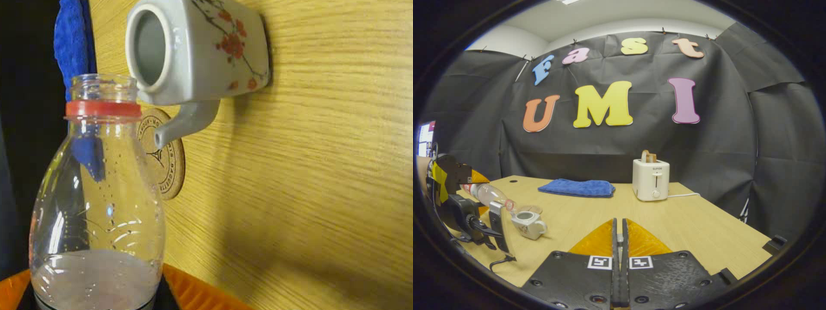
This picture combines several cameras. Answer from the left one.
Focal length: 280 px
At what distance from the camera does the coaster at x=170, y=162 appear (centimetres)? Looks like 26.1 centimetres.
At what distance from the camera does the open teapot at x=196, y=44 appear (centimetres)? Looks like 10.3 centimetres.
At what distance from the camera does pixel x=254, y=98 appear (centimetres)? Looks like 17.3 centimetres.
At what distance from the camera does pixel x=301, y=34 appear (centimetres)? Looks like 13.2 centimetres.
At what distance from the camera does pixel x=185, y=24 appear (centimetres)? Looks like 9.9 centimetres.
